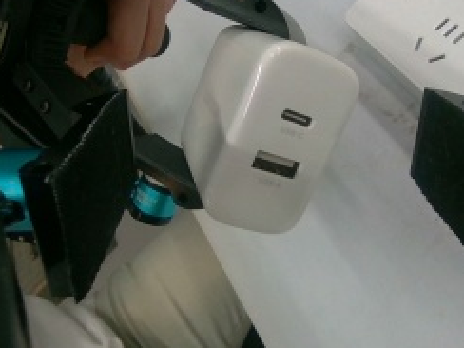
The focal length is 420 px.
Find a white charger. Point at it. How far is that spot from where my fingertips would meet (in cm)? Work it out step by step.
Where the fingertips would meet: at (273, 162), depth: about 11.2 cm
White charger: at (276, 94), depth: about 9.8 cm
Forward = object depth - fingertip depth = 9.8 - 11.2 = -1.4 cm
Right of the fingertips: about 0.0 cm
Down from the fingertips: about -1.7 cm
Distance = sqrt(forward^2 + right^2 + down^2) = sqrt((-1.4)^2 + 0.0^2 + (-1.7)^2) = 2.2 cm
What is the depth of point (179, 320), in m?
0.45
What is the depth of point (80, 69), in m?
0.20
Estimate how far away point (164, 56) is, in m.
0.41
